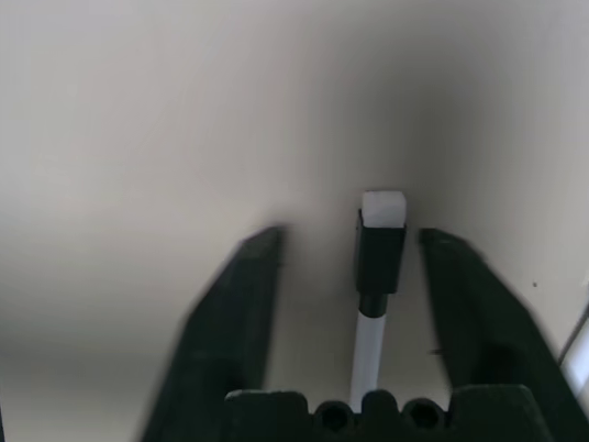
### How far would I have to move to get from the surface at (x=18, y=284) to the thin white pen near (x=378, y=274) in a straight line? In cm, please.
Straight line: 12.1 centimetres.

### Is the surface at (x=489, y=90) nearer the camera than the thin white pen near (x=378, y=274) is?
Yes.

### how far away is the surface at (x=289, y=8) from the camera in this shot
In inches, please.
The camera is 3.9 inches from the surface at (x=289, y=8).

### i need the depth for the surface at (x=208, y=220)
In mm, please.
Roughly 132 millimetres.

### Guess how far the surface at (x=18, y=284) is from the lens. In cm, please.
It's roughly 15.0 centimetres from the lens.

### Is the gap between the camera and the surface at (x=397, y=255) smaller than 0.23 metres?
Yes.

